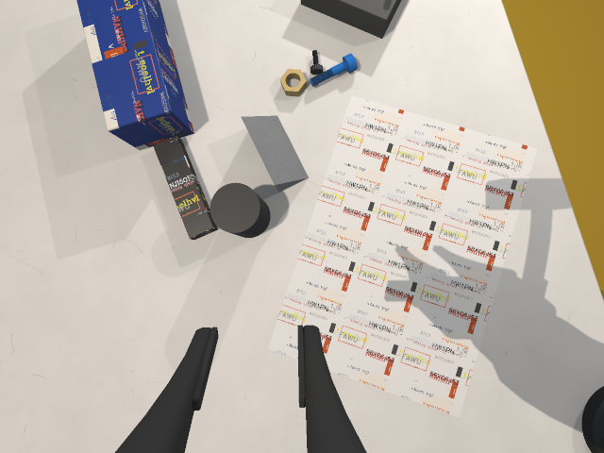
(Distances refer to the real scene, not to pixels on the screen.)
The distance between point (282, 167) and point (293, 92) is 0.090 m.
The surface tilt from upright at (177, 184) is 90 degrees.
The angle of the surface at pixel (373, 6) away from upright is 90 degrees.
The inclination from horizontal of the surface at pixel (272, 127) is 48 degrees.
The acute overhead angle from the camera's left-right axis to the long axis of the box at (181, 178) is 67 degrees.
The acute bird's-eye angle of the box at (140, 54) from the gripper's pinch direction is 75 degrees.
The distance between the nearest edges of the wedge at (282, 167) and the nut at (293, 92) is 0.025 m.
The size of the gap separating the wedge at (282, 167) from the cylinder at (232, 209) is 0.019 m.
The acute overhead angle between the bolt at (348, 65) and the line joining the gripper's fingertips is 25 degrees.
